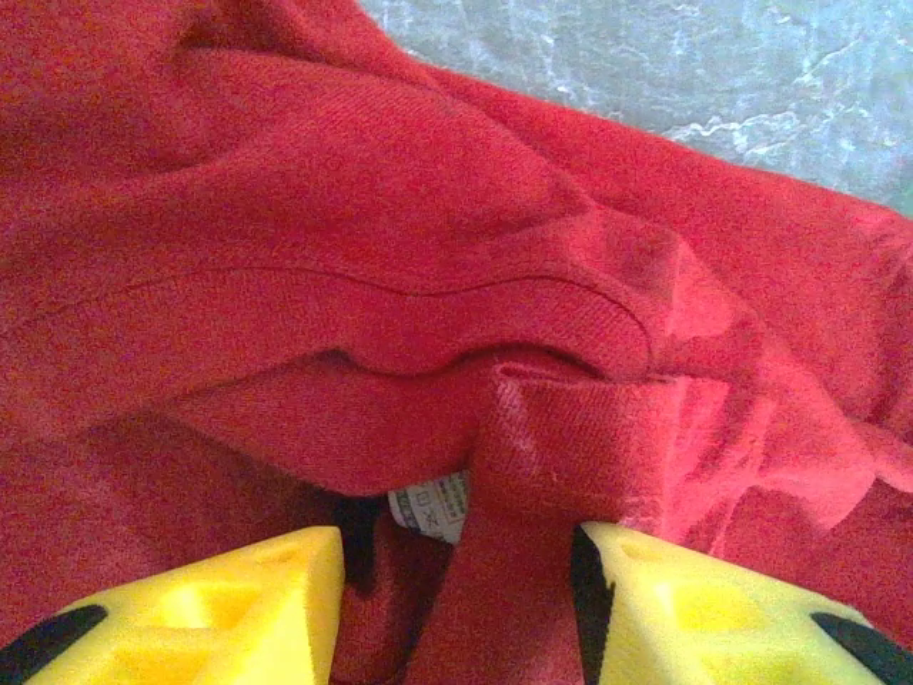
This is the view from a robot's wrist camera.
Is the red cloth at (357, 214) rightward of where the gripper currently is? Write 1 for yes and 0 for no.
0
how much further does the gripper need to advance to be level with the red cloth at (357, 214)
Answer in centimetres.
Looks like 3.8 centimetres.
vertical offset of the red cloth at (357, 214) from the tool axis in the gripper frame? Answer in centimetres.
Move 4.7 centimetres up.
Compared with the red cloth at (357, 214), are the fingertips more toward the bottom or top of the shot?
The fingertips are closer to the bottom edge than the red cloth at (357, 214).
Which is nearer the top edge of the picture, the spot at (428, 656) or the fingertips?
The fingertips are nearer the top of the picture than the spot at (428, 656).
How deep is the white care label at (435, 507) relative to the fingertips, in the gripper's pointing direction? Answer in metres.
Looks like 0.016 metres.
